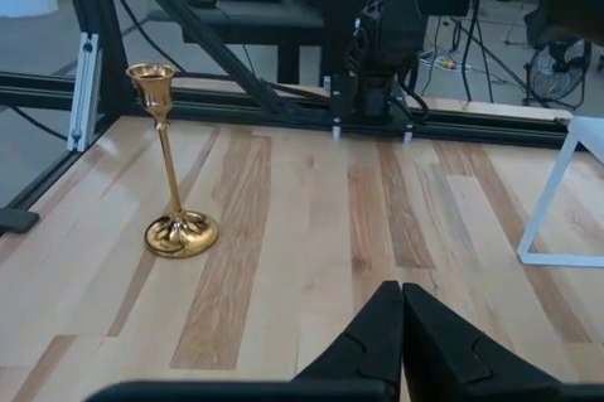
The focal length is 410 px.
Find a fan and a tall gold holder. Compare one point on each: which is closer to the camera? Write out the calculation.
Fan: pixel (556, 68), depth ≈ 336.1 cm
Tall gold holder: pixel (180, 235), depth ≈ 37.6 cm
Comparison: 37.6 < 336.1
Closer to the camera: tall gold holder
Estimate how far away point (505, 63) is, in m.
3.746
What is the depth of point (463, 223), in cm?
46.1
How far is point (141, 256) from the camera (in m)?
0.363
